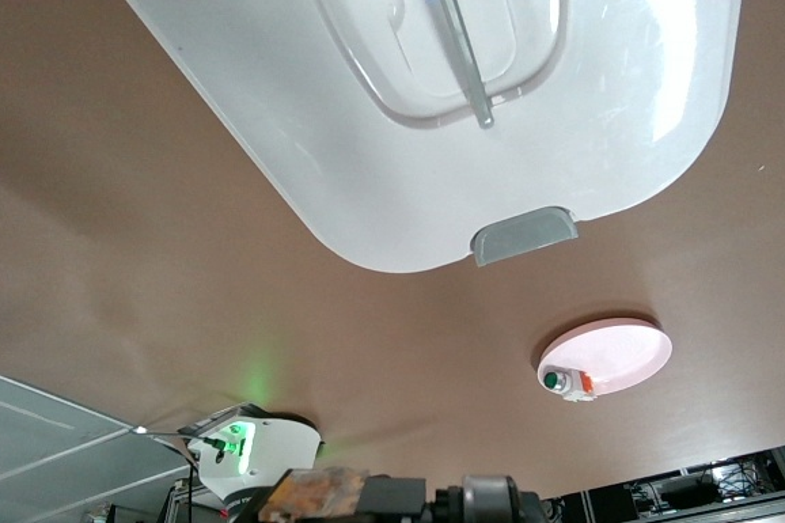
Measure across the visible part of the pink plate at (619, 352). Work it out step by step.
Actual size ≈ 18.0 cm
Edge pixels: (538, 375), (668, 338)
Size in pixels = sqrt((668 - 538)^2 + (375 - 338)^2) = 135 px
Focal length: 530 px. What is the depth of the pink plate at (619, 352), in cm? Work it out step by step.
Depth = focal length * actual size / size in pixels = 530 * 18.0 / 135 = 70.7 cm
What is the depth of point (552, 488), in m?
1.220
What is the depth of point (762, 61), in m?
0.405
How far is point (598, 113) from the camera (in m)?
0.260
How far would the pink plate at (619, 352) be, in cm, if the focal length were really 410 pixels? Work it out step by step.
Depth = focal length * actual size / size in pixels = 410 * 18.0 / 135 = 54.7 cm
